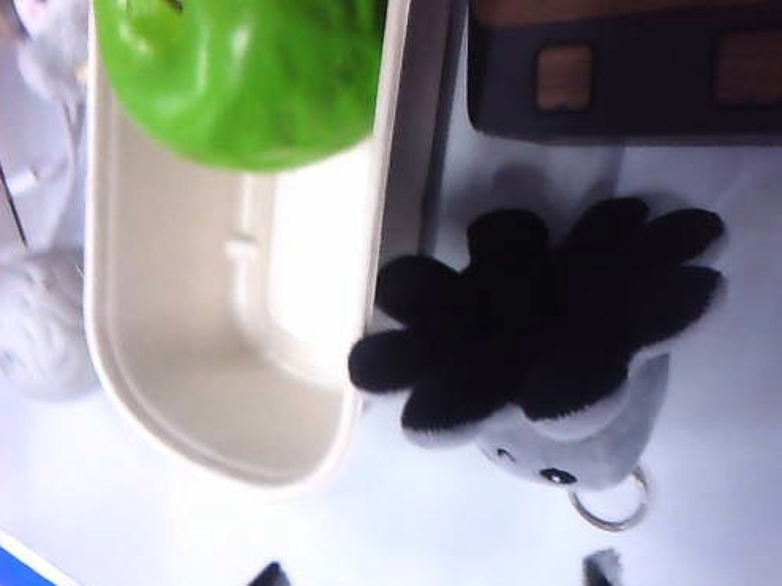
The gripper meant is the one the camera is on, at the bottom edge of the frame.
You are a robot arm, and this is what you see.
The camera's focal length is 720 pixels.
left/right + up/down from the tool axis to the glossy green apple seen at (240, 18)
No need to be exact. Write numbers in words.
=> two inches left and two inches up
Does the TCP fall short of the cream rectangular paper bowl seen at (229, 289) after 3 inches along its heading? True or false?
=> true
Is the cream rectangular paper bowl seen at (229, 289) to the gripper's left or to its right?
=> left
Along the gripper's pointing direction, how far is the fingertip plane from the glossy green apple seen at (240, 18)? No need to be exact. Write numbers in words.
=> four inches
